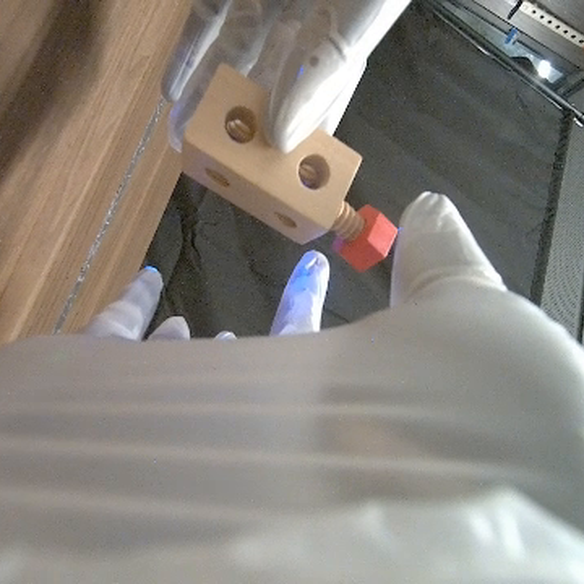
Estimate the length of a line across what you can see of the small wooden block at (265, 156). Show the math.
Real size ≈ 5.9 cm
Edges: (195, 112), (341, 205)
Size in the image = √((341 - 195)² + (205 - 112)²) = 173 px
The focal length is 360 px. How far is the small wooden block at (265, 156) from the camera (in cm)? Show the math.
Distance from the camera = focal length · real size / size in the image = 360 · 5.9 / 173 = 12.3 cm
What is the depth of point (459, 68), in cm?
86.7
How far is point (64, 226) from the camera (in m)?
0.260
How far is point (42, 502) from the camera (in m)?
0.052
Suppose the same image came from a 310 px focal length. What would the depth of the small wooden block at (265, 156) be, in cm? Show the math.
Distance from the camera = focal length · real size / size in the image = 310 · 5.9 / 173 = 10.6 cm
